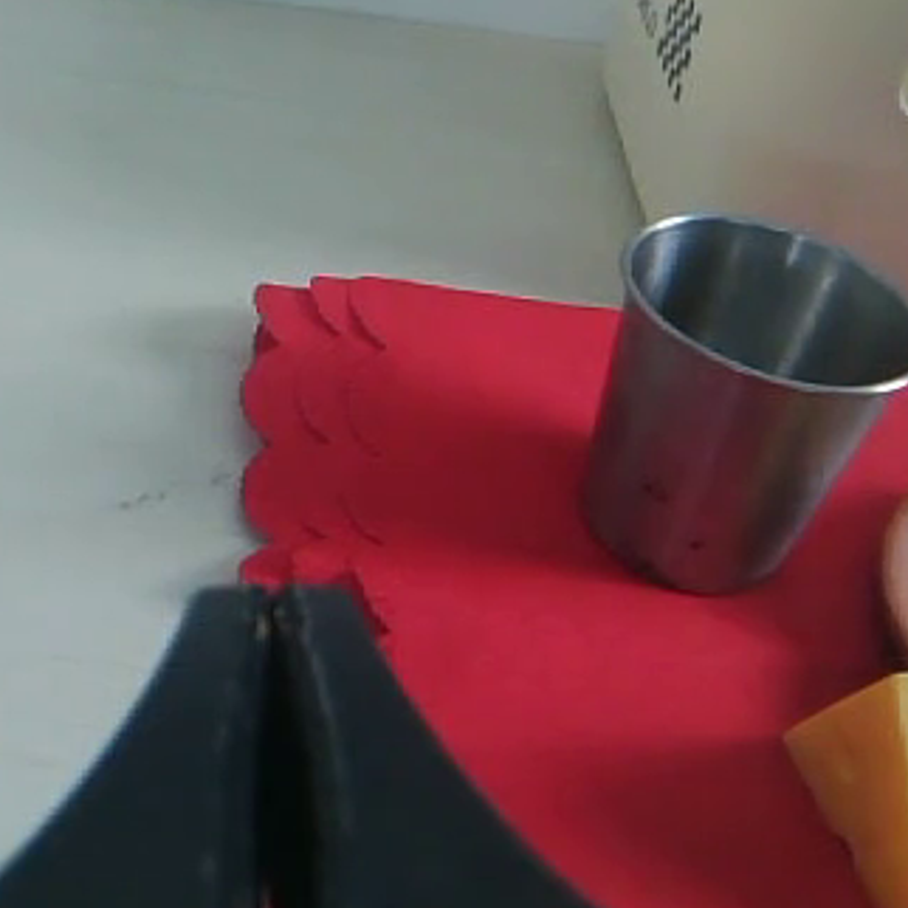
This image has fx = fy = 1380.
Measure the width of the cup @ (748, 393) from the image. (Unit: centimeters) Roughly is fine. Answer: 6 cm
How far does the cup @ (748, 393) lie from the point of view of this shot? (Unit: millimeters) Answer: 317 mm
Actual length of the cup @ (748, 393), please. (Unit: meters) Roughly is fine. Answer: 0.10 m
